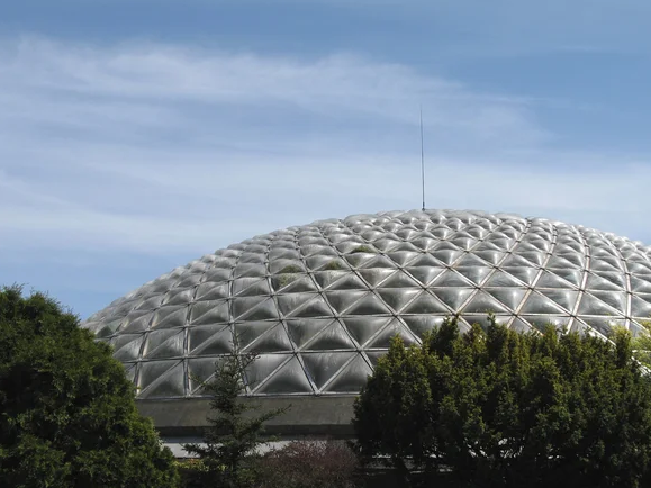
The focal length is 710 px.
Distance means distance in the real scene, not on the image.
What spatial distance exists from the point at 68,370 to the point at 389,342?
499 inches

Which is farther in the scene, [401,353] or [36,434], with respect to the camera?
[401,353]

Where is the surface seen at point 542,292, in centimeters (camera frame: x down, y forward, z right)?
(208, 3027, 920)

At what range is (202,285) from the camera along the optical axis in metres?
33.8

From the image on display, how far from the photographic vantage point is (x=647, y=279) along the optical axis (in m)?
34.6

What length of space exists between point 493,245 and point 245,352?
14138mm

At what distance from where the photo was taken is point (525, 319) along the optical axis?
2813 cm

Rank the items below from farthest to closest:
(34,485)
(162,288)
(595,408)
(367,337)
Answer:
(162,288)
(367,337)
(595,408)
(34,485)

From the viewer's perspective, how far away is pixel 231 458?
18742 mm

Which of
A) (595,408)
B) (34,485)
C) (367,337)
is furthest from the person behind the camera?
(367,337)

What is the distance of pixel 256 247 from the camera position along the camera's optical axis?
38353mm

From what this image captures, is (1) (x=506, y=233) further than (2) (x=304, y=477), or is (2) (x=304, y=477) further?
(1) (x=506, y=233)

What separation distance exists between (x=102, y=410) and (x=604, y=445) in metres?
12.4

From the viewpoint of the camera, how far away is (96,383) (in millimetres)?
16976

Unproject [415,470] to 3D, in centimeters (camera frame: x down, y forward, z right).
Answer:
(655, 2067, 260)

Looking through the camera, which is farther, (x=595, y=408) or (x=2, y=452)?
(x=595, y=408)

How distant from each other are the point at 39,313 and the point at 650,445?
16142 millimetres

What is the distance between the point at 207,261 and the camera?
39.0 metres

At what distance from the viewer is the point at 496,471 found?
1809cm

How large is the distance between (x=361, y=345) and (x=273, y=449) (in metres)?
6.37

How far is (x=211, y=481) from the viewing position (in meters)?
18.7

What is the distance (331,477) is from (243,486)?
239 cm

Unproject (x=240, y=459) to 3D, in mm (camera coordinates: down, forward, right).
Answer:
(5663, 18804, -2247)
